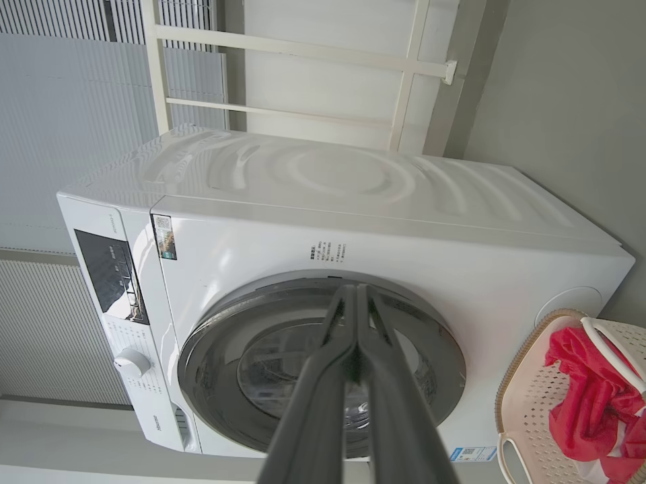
How far is the spot at pixel x=371, y=98 from where the picture was taken? Round it.
129 cm
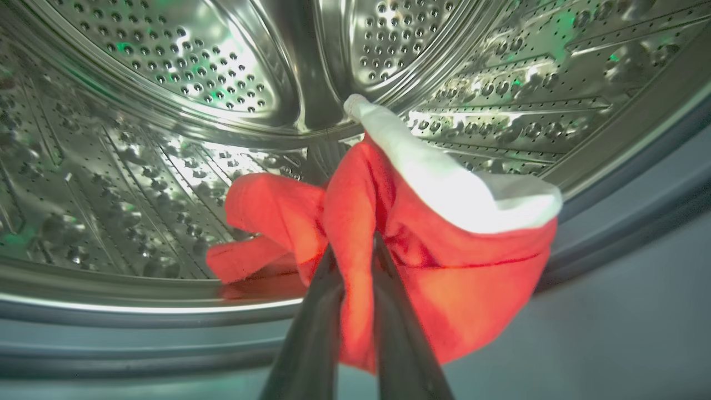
How far is the spot at pixel x=344, y=58 from where the picture was taken? Round it.
33 cm
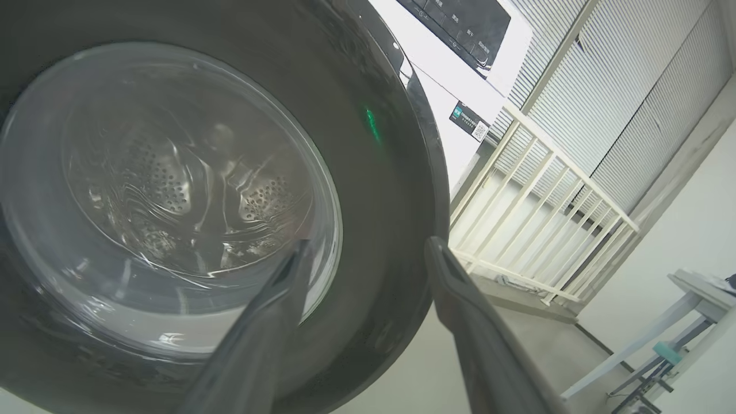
How far is the spot at pixel x=112, y=245 from where the picture was taken? Round it.
33 cm
